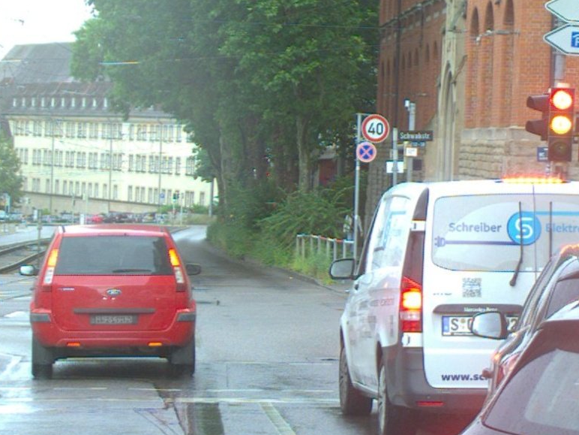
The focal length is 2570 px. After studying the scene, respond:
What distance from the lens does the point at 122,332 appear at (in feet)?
81.9

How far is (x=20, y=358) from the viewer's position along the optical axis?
28.7 m

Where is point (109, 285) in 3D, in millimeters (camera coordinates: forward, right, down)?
(24958, -1755, 653)

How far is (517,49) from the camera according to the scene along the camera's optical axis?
5883 centimetres

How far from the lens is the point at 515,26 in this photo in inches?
2420

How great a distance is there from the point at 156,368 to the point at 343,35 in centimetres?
5542

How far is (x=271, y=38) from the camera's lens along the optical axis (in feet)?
253

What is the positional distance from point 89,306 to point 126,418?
4840 millimetres

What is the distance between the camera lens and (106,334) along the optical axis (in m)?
25.0

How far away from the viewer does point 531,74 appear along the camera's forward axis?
57.8 meters

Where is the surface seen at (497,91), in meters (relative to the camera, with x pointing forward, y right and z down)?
(64.63, 5.23, -3.13)

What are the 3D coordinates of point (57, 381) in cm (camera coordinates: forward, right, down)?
(2479, -224, 157)

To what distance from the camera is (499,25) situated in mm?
64388

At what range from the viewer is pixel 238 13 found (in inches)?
3029
